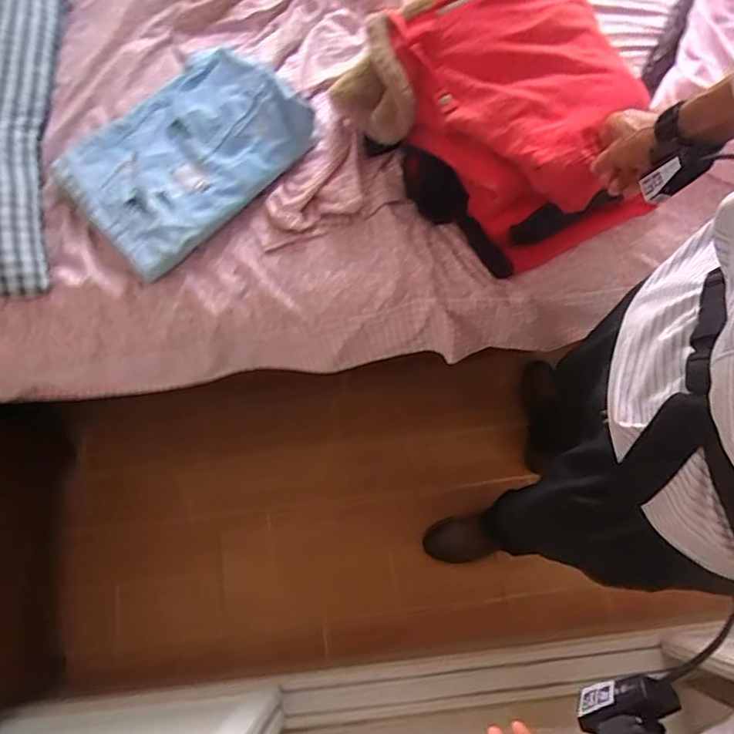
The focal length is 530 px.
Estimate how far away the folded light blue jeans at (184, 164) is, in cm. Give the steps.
Edges: (96, 229), (278, 74)
Real size ≈ 36.4 cm
Size in pixels = √((278 − 96)² + (229 − 74)²) = 239 px
Distance = focal length × real size ÷ size in pixels = 530 × 36.4 ÷ 239 = 80.7 cm
